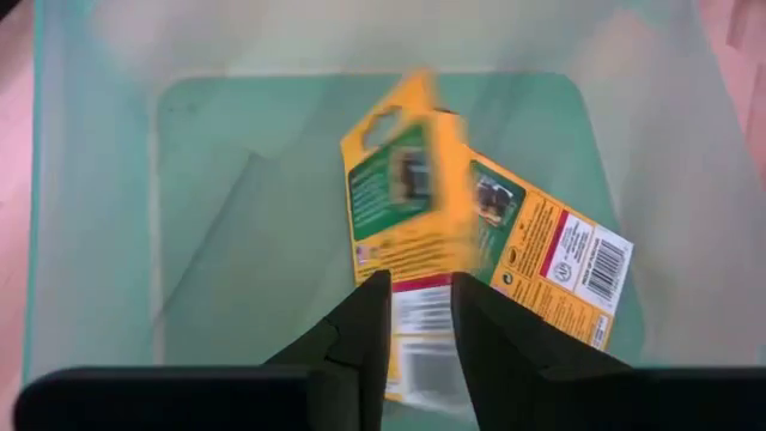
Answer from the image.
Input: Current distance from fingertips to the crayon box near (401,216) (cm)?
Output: The crayon box near (401,216) is located 3.0 centimeters from the end effector's fingertips.
